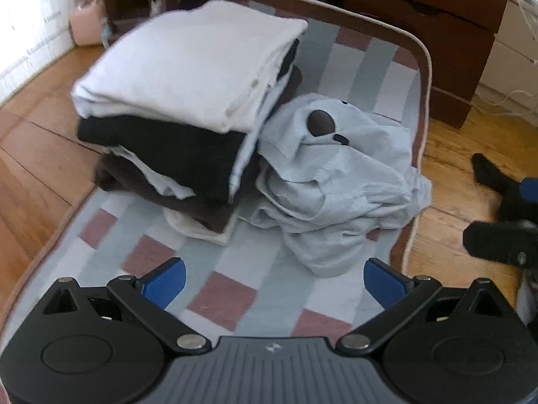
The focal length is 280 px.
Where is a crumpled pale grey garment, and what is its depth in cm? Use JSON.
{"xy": [340, 196], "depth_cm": 31.1}
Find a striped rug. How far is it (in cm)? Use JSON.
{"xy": [227, 297], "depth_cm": 34.1}
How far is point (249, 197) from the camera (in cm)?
39.8
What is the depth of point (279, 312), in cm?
32.8
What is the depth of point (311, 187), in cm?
34.6
